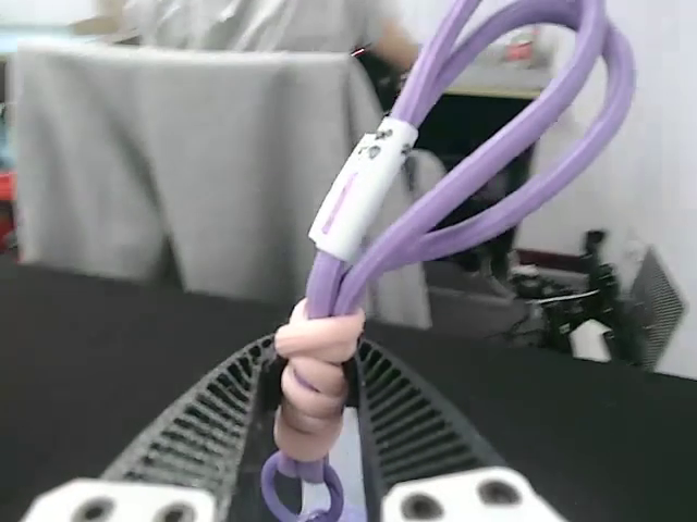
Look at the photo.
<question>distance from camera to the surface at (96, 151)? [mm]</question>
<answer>690</answer>
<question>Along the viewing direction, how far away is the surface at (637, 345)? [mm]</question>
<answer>1170</answer>
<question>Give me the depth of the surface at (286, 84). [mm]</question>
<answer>591</answer>
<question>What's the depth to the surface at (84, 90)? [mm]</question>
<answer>653</answer>
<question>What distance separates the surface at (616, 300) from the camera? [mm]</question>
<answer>1342</answer>
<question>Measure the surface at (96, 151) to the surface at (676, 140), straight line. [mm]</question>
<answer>1244</answer>
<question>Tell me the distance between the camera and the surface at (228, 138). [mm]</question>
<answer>632</answer>
